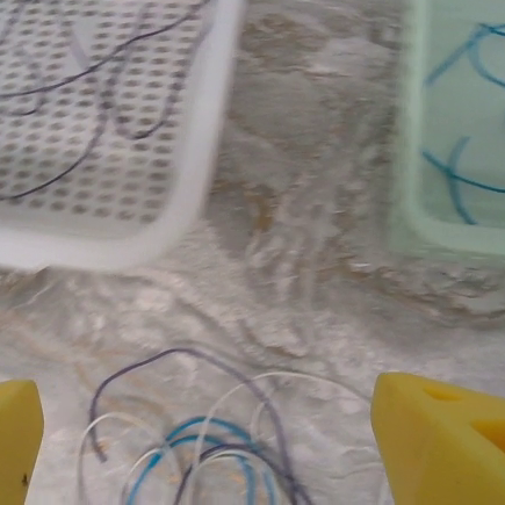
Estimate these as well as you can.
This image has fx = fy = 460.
The white basket seen at [131, 200] - right of the hand or not? Return a boolean. False
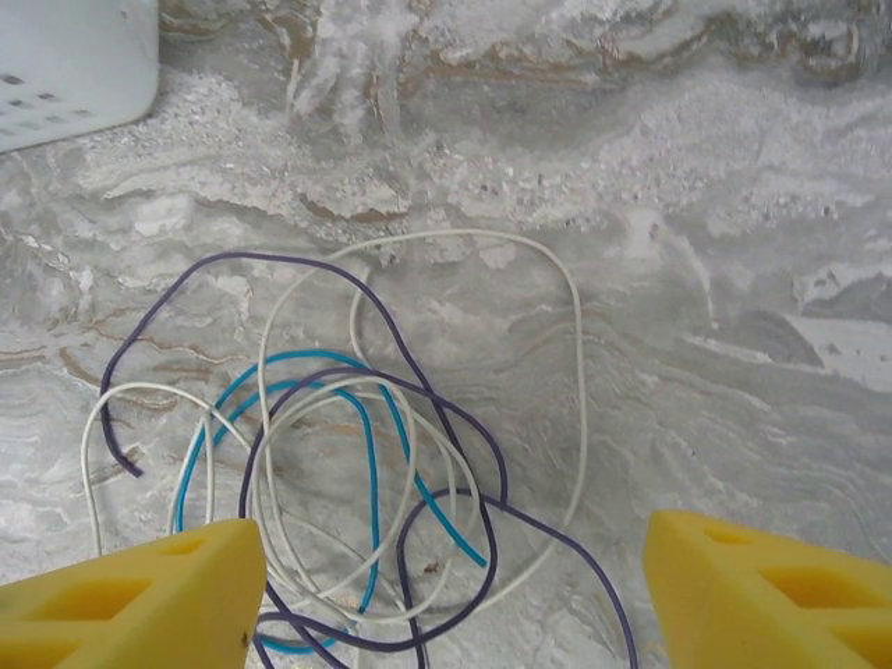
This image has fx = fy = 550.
The white basket seen at [78, 59] - right of the hand or not? Return a boolean. False
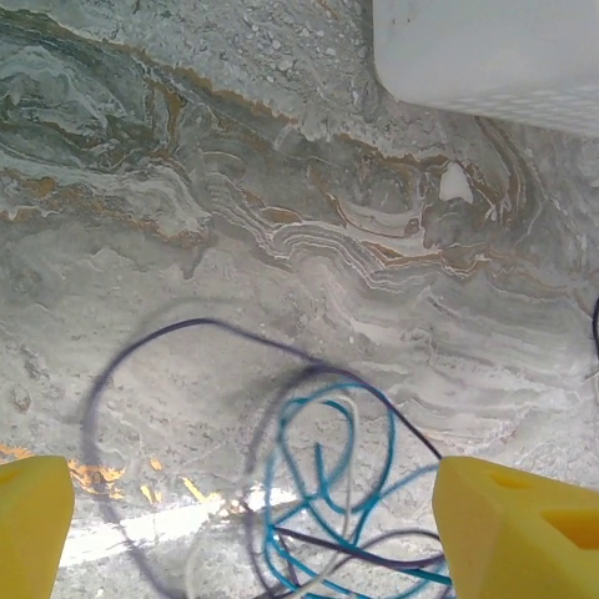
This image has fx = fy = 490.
The white basket seen at [545, 63] - right of the hand or not? Return a boolean. True
